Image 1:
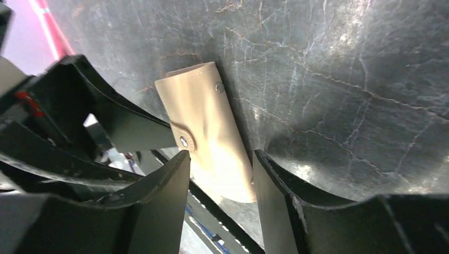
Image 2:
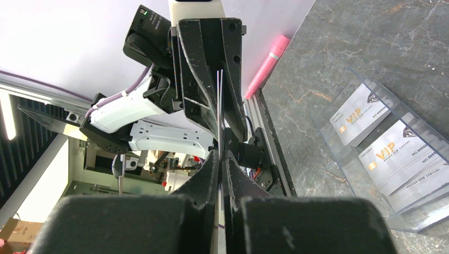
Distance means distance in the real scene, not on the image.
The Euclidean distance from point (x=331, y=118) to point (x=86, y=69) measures 75.7 cm.
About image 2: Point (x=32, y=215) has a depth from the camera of 368.5 cm.
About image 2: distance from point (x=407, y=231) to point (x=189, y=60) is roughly 30.6 cm
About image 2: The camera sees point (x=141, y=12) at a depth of 27.6 cm.
